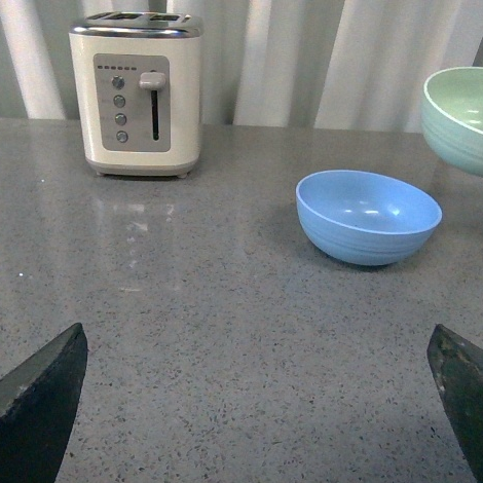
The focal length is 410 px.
> Need depth of the green bowl at pixel <470, 127> from the camera.
a) 34.5 cm b) 60.4 cm c) 106.0 cm
a
> Relative to the gripper, how far over to the left or right is the green bowl at pixel <470, 127>?
a) left: 20.8 cm b) right: 20.8 cm
b
> In order to align with the blue bowl at pixel <367, 218>, should the arm translate left or right?
a) left b) right
b
> Along the gripper's pointing direction, would the blue bowl at pixel <367, 218> lie beyond a 70 cm advance?
a) Yes b) No
b
